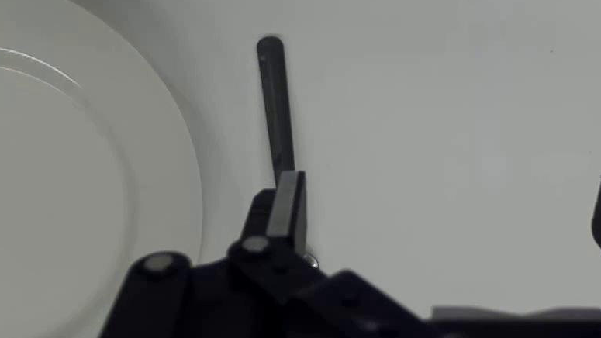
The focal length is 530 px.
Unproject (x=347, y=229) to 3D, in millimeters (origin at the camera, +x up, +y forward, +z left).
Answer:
(-36, 323, -29)

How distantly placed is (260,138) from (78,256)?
0.122 meters

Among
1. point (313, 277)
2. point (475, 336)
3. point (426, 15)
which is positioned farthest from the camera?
point (426, 15)

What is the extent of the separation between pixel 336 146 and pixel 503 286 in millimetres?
136

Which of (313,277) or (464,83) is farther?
(464,83)

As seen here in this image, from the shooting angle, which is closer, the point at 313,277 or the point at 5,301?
the point at 313,277

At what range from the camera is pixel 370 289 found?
0.095 meters

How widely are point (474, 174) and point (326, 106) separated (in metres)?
0.099

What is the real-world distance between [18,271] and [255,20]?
0.638 ft

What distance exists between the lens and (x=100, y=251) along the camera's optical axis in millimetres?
316

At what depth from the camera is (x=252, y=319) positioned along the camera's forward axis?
11.6cm

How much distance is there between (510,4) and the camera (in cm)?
30.5

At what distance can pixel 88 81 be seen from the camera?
296 mm

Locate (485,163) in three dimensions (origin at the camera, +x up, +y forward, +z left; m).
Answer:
(0.004, 0.317, -0.113)

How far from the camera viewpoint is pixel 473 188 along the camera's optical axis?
32.0cm

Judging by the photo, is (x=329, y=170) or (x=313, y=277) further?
(x=329, y=170)

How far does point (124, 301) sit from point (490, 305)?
0.914 feet

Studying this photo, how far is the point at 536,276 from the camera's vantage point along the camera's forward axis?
1.071ft

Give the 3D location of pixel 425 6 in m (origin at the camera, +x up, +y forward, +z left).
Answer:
(0.097, 0.306, -0.075)

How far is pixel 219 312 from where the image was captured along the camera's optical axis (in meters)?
0.114

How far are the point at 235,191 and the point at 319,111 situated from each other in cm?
6.9

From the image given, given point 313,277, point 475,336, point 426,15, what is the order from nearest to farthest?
point 475,336 < point 313,277 < point 426,15

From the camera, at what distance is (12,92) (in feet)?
1.000
